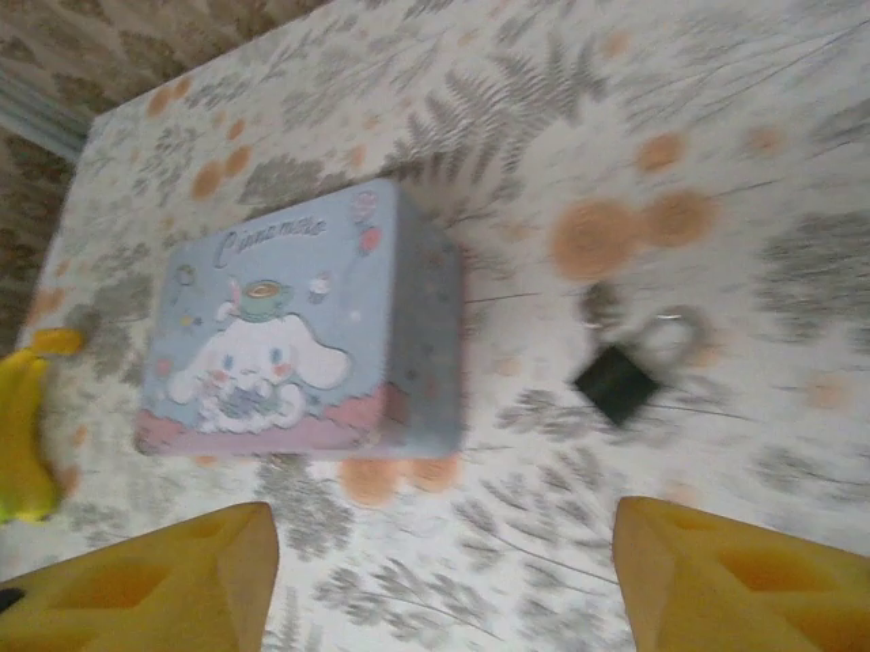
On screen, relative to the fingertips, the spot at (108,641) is lower.
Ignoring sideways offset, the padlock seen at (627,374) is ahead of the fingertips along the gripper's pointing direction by 134 millimeters.
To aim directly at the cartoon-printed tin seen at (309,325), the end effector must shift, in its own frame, down.
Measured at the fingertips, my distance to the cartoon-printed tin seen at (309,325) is 173 millimeters.
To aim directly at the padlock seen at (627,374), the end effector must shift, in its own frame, down.
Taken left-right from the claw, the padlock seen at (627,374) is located 84 millimeters to the right.
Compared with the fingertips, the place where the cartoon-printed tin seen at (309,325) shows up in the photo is higher.
